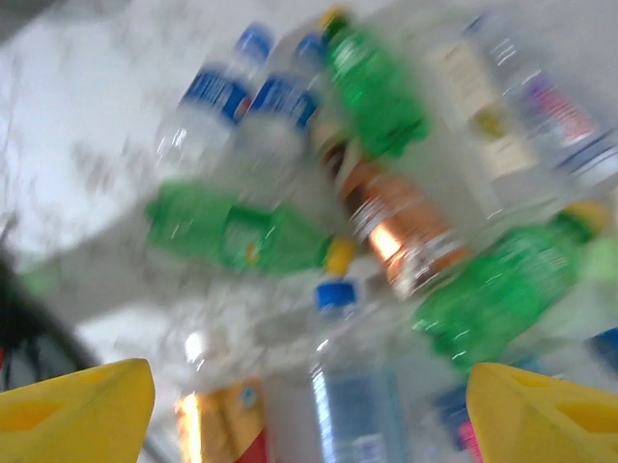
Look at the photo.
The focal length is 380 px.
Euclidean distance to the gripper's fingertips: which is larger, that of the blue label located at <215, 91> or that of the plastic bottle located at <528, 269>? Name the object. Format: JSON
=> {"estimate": "blue label"}
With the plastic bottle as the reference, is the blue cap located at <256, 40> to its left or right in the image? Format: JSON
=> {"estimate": "left"}
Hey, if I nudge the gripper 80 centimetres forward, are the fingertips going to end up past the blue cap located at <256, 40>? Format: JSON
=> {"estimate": true}
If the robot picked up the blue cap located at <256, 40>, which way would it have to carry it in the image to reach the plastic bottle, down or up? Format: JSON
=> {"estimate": "down"}
